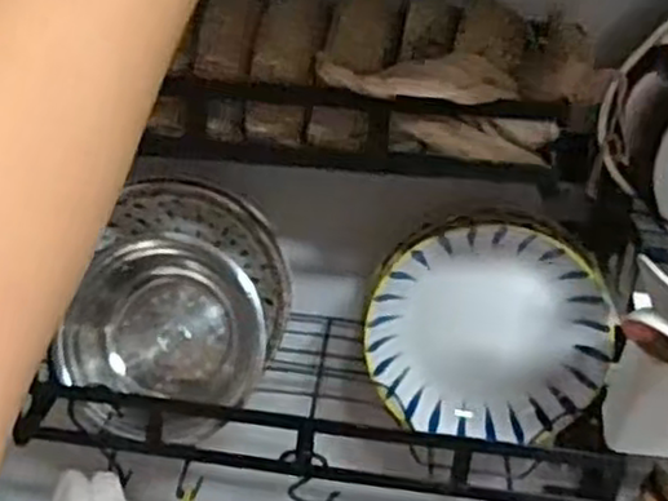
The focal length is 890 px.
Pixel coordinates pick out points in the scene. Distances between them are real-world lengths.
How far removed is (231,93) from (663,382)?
31.4cm

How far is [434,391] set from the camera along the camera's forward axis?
2.246 feet

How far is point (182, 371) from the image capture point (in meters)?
0.676

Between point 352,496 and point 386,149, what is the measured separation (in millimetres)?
428

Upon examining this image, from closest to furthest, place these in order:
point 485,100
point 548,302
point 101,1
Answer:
point 101,1 → point 485,100 → point 548,302

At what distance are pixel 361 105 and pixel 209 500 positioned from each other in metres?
0.476

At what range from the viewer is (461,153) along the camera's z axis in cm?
53.2

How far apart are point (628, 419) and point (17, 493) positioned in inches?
23.22

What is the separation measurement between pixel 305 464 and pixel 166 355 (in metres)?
0.141

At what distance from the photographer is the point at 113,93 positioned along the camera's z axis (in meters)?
0.241

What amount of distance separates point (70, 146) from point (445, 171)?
376mm

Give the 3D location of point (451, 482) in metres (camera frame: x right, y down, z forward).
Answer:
(0.081, 0.161, 0.621)

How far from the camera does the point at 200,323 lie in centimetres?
69.4

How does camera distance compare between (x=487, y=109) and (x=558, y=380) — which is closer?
(x=487, y=109)

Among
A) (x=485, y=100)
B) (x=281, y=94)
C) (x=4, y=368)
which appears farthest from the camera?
(x=281, y=94)

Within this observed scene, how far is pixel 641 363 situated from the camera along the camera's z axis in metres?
0.543

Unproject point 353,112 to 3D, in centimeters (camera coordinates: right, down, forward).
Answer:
(1.2, -8.5, 55.3)

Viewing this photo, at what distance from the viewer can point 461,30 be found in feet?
1.733

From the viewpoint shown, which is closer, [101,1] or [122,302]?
[101,1]

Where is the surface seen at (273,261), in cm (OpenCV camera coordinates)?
(-4.4, 0.8, 64.8)

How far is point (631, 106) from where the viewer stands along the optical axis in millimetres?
640

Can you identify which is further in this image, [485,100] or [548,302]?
[548,302]

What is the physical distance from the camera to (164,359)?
680mm
